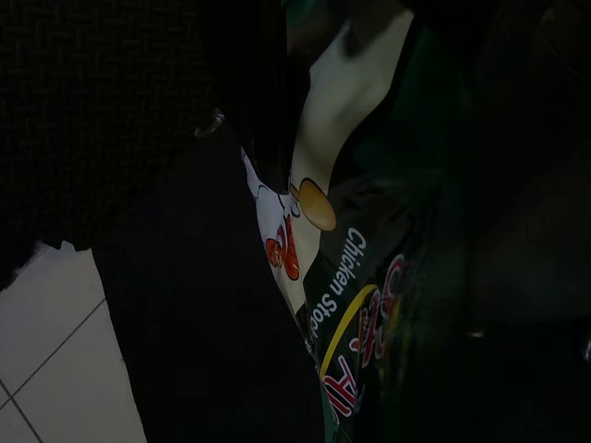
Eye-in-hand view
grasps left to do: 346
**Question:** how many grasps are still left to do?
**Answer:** there are 346 grasps left to do.

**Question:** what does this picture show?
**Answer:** a dark close-up of a shiny green chicken stock packet with a cartoon chicken on it, with some pale tiles at the lower left.

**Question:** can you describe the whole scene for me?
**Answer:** it's a very dim view with a glossy, crumpled green packet running down the middle, printed with the words chicken stock and a cartoon chicken. dark, hard-to-make-out surfaces surround it, with a textured one at the upper left. a patch of white tiles with dark lines shows in the lower left corner.

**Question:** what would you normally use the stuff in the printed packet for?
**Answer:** it's chicken stock, so it's normally used to add flavour to soups and other cooking.

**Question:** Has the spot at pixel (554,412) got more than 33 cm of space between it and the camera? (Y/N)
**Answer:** N

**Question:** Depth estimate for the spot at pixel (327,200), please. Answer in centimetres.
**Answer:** 7.5 cm

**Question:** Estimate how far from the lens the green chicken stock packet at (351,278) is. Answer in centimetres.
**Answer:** 8.4 cm

